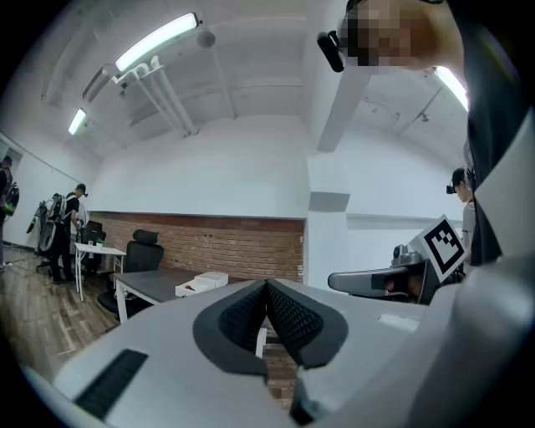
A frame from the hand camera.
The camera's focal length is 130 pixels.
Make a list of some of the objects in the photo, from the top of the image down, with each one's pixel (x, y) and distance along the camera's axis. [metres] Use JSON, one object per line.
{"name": "white box", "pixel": [213, 279], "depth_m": 0.958}
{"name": "white box", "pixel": [180, 291], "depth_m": 0.624}

